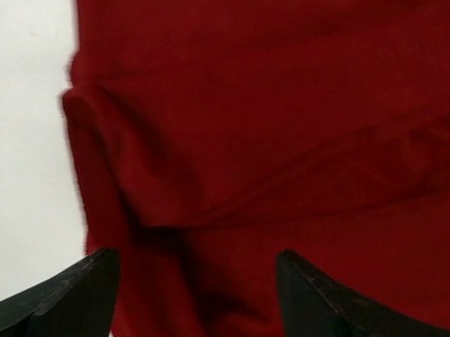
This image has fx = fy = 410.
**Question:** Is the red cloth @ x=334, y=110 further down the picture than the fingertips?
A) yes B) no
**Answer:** B

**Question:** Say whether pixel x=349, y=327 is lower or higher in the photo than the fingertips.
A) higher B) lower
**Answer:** B

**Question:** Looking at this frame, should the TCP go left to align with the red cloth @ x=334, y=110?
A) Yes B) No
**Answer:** B

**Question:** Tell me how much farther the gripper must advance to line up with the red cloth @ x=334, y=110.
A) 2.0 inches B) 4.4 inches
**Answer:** A

